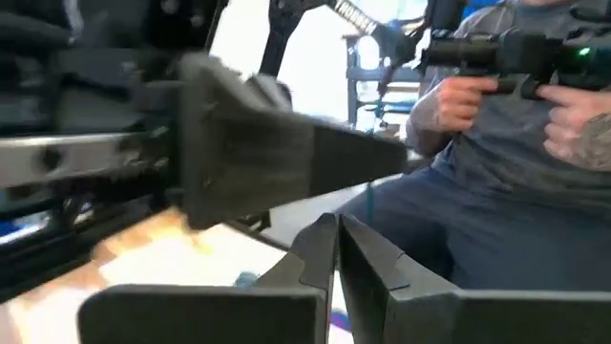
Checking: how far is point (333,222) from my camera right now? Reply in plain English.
The range from the camera to point (333,222) is 3.7 inches.

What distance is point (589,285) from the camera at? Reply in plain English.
Relative to the camera, point (589,285) sits at a depth of 18.7 inches.

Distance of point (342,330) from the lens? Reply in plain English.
Point (342,330) appears at a camera distance of 12.8 inches.

